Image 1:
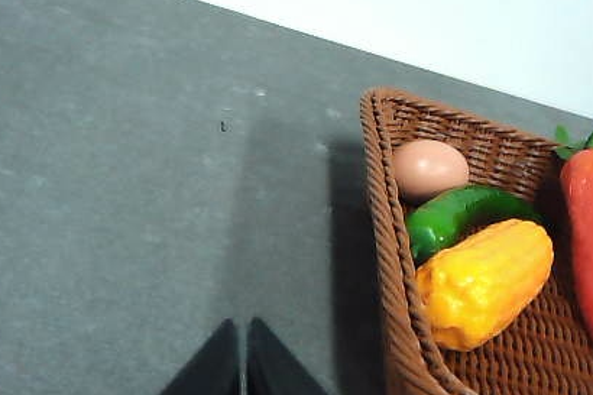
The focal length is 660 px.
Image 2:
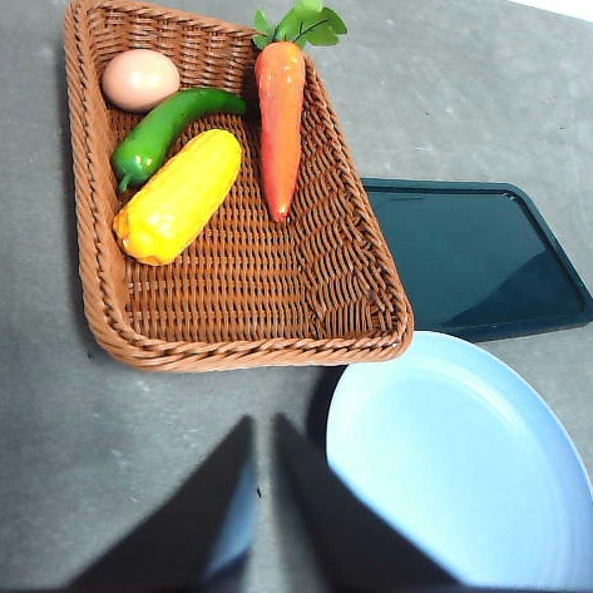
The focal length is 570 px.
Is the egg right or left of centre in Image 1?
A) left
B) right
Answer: B
